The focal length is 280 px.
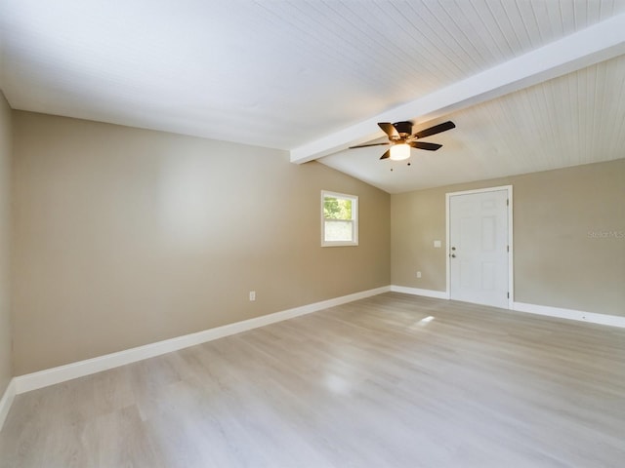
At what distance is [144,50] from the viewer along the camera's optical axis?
1.89 metres

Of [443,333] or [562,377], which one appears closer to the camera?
[562,377]

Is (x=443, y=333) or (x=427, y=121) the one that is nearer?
(x=427, y=121)

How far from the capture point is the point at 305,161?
4.34m

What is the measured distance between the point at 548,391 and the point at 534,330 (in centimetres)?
178

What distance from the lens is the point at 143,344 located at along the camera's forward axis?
304 centimetres

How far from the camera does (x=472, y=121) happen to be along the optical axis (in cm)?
321

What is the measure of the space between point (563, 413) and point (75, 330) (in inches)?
165

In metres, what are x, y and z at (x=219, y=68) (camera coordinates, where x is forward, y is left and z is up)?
(2.13, 0.72, 1.27)

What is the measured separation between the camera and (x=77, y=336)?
2695 mm

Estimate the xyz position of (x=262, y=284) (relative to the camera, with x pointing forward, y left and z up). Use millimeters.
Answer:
(4066, 737, -737)

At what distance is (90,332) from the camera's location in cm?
276

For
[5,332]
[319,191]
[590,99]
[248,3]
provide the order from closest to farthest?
[248,3]
[5,332]
[590,99]
[319,191]

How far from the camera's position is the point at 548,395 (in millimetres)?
2252

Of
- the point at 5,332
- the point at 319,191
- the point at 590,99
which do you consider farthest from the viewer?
the point at 319,191

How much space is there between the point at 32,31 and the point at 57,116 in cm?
125

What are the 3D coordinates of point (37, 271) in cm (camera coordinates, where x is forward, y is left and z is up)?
(254, 252, -34)

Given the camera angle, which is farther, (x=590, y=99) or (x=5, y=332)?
(x=590, y=99)

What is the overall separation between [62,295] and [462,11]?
3.95m

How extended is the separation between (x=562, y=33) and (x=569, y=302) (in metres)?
4.02

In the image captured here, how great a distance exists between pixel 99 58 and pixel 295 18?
140 centimetres

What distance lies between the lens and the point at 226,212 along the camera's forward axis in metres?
3.71

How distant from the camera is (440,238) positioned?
5.68m
